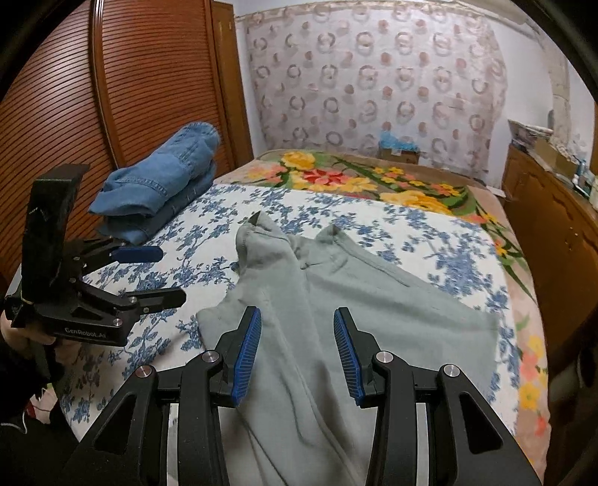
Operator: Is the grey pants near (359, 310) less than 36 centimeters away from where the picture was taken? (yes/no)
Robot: yes
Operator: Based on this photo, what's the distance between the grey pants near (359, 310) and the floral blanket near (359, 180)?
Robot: approx. 86.0 centimeters
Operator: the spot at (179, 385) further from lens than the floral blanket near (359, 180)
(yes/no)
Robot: no
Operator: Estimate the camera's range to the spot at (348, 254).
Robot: approx. 24.7 centimeters
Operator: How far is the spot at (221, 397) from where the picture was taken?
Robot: approx. 6.0 centimeters
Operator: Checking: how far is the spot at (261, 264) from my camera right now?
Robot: approx. 23.8 centimeters
